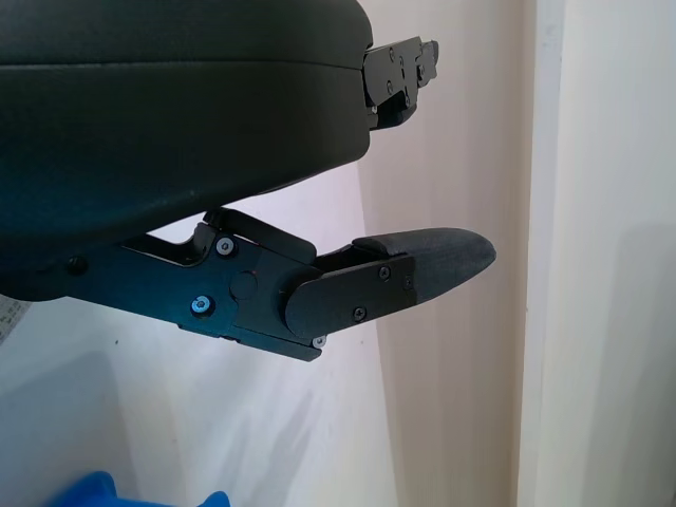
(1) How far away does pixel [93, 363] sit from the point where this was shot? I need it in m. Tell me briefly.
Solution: 0.183m or so.
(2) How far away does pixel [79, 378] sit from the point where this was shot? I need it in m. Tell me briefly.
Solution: 0.177m or so.
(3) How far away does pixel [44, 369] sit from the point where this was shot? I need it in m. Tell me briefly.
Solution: 0.163m or so.
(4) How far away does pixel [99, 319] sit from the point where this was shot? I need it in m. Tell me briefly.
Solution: 0.186m or so.
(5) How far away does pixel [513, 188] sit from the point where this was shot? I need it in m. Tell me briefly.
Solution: 0.531m or so.
